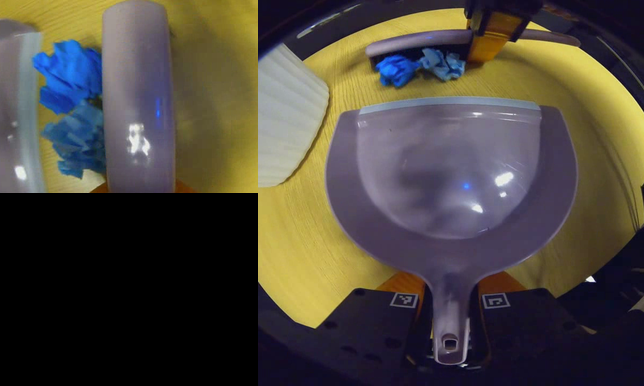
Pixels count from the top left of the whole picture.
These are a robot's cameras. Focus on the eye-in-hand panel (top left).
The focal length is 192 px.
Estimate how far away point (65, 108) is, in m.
0.144
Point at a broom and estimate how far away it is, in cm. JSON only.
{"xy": [138, 120], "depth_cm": 9.0}
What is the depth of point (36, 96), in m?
0.170
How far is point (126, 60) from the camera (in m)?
0.092
